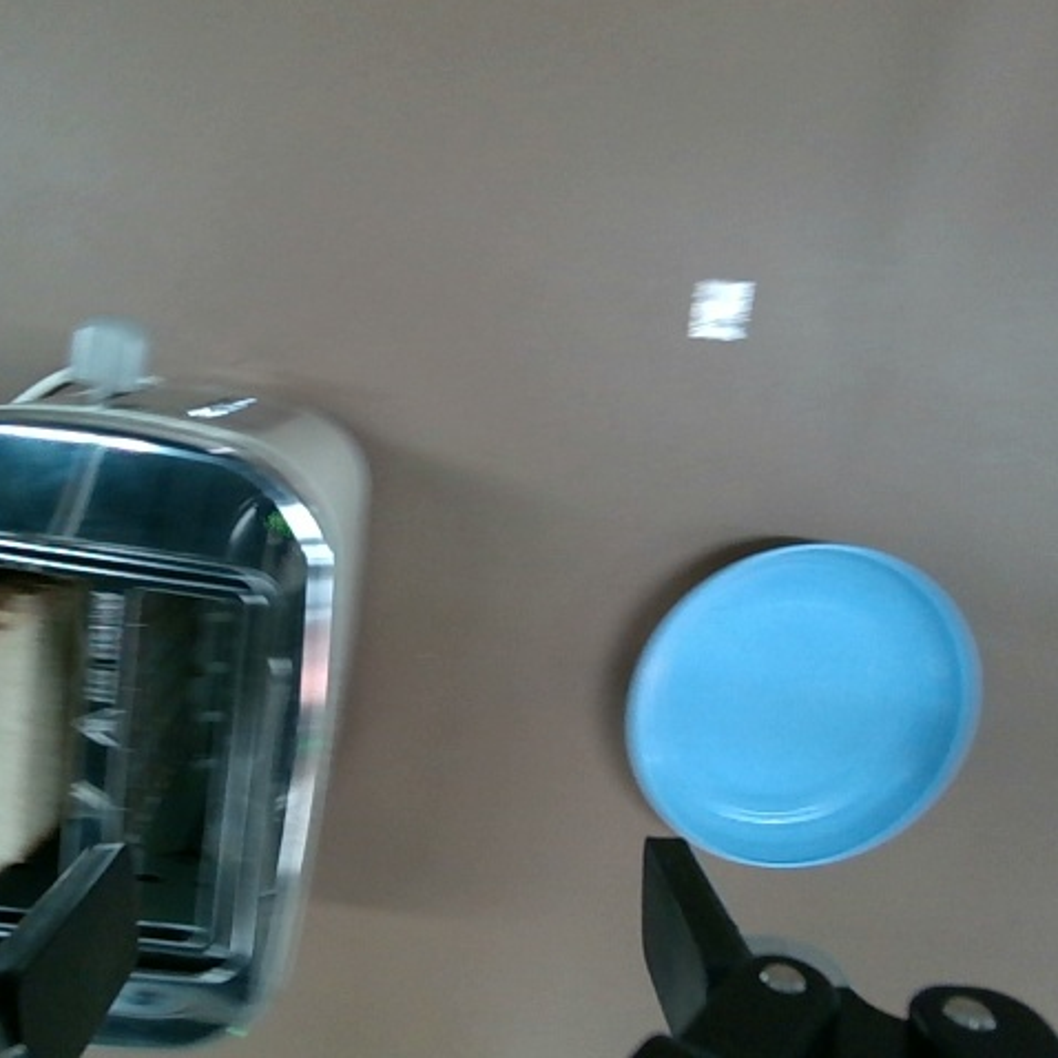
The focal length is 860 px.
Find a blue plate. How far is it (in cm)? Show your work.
Position in the image: (804, 693)
Edges: (629, 706), (979, 706)
Size in the image = 979 - 629 = 350 px
Real size ≈ 20.2 cm
Depth = focal length * real size / size in the image = 860 * 20.2 / 350 = 49.6 cm
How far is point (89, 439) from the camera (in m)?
0.280
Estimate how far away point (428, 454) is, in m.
0.465
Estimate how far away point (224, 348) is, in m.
0.447
